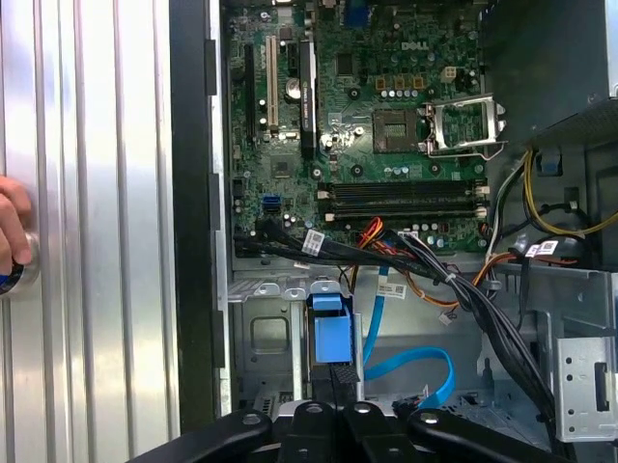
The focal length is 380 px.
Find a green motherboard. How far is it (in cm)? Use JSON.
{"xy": [377, 68], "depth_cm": 37.3}
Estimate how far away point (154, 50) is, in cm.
38.7
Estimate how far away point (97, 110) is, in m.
0.383
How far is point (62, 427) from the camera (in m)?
0.376
